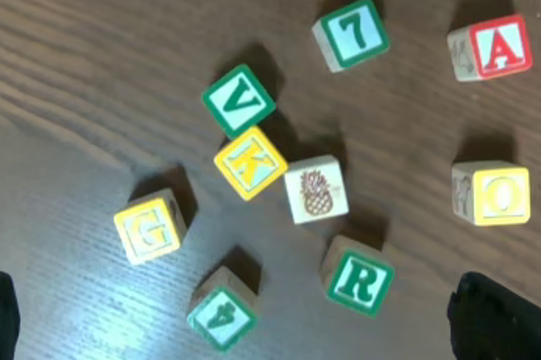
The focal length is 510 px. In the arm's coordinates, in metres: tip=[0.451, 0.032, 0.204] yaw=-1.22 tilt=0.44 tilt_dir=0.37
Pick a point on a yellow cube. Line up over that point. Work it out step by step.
Yellow cube: pixel (251, 164)
Where the gripper would land: (230, 179)
Error right in the picture ≈ 0.011 m
Error up in the picture ≈ 0.008 m
Picture right, in the arm's axes = (cos(yaw), sin(yaw)) = (cos(-1.22), sin(-1.22)) = (0.344, -0.939)
Picture up, in the arm's axes = (-sin(yaw), cos(yaw)) = (0.939, 0.344)
Move = error right × picture right + error up × picture up = 0.011 × (0.344, -0.939) + 0.008 × (0.939, 0.344) = (0.011, -0.008) m
New position = tip + move = (0.451, 0.032) + (0.011, -0.008) = (0.462, 0.024) m
Length of the move = √(0.011² + (-0.008)²) = 0.014 m
Lined up to begin with (within 0.02 m)? 0.014 < 0.02, so yes
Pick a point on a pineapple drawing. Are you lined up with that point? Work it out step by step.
Pineapple drawing: pixel (317, 200)
Where the gripper would land: (230, 179)
Error right in the picture ≈ 0.047 m
Error up in the picture ≈ -0.011 m
Picture right, in the arm's axes = (cos(yaw), sin(yaw)) = (cos(-1.22), sin(-1.22)) = (0.344, -0.939)
Picture up, in the arm's axes = (-sin(yaw), cos(yaw)) = (0.939, 0.344)
Move = error right × picture right + error up × picture up = 0.047 × (0.344, -0.939) + (-0.011) × (0.939, 0.344) = (0.006, -0.048) m
New position = tip + move = (0.451, 0.032) + (0.006, -0.048) = (0.457, -0.016) m
Length of the move = √(0.006² + (-0.048)²) = 0.048 m
Lined up (within 0.02 m)? 0.048 ≥ 0.02, so no
